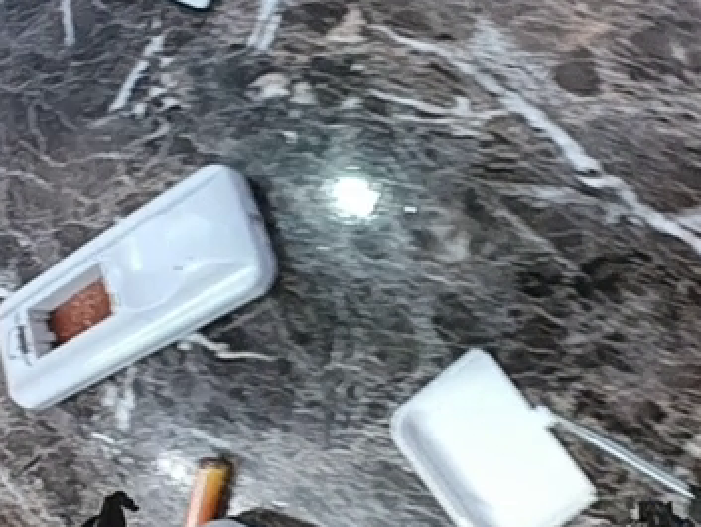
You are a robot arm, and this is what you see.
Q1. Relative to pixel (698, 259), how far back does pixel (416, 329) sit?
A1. ~1.2 in

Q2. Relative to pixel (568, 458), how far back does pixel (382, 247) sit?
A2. ~1.3 in

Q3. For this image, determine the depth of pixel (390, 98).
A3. ~8.9 in

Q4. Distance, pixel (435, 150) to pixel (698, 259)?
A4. ~3.5 in

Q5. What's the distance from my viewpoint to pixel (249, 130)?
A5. ~9.7 in

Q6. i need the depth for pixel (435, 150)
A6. ~8.5 in

